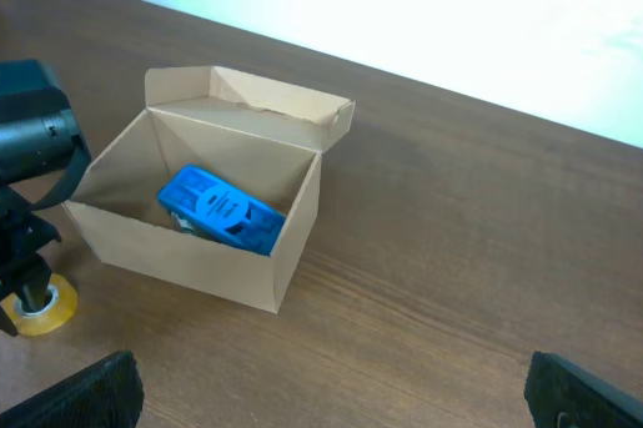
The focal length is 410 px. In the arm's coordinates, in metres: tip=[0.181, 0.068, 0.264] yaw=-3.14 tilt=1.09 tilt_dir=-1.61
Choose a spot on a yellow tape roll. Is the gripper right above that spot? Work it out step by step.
Yellow tape roll: pixel (43, 322)
Going straight down, the gripper lands: below the image
Error right in the image ~ -0.244 m
Error up in the image ~ 0.119 m
Image right, in the arm's axes = (cos(yaw), sin(yaw)) = (cos(-3.14), sin(-3.14)) = (-1.000, -0.002)
Image up, in the arm's axes = (-sin(yaw), cos(yaw)) = (0.002, -1.000)
Move = error right * image right + error up * image up = -0.244 * (-1.000, -0.002) + 0.119 * (0.002, -1.000) = (0.244, -0.119) m
Target = tip + move = (0.181, 0.068) + (0.244, -0.119) = (0.425, -0.051) m
Distance to move = sqrt(0.244**2 + (-0.119)**2) = 0.271 m
Lined up (within 0.02 m)? 0.271 >= 0.02, so no
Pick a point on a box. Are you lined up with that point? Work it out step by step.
Box: pixel (239, 124)
Going straight down, the gripper lands: below the image
Error right in the image ~ -0.090 m
Error up in the image ~ 0.316 m
Image right, in the arm's axes = (cos(yaw), sin(yaw)) = (cos(-3.14), sin(-3.14)) = (-1.000, -0.002)
Image up, in the arm's axes = (-sin(yaw), cos(yaw)) = (0.002, -1.000)
Move = error right * image right + error up * image up = -0.090 * (-1.000, -0.002) + 0.316 * (0.002, -1.000) = (0.091, -0.316) m
Target = tip + move = (0.181, 0.068) + (0.091, -0.316) = (0.272, -0.248) m
Distance to move = sqrt(0.091**2 + (-0.316)**2) = 0.329 m
Lined up (within 0.02 m)? 0.329 >= 0.02, so no
